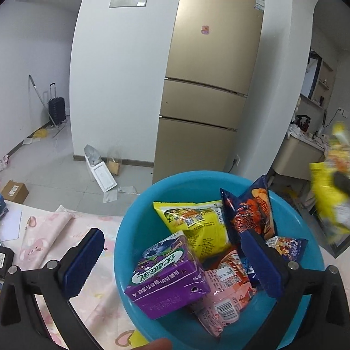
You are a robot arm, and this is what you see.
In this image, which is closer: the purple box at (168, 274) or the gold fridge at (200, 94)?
purple box
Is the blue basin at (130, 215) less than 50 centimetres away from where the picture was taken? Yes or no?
Yes
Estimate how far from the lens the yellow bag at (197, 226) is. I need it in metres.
0.224
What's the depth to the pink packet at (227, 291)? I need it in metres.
0.153
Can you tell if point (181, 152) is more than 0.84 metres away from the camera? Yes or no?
Yes
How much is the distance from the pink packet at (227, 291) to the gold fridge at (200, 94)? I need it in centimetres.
97.0
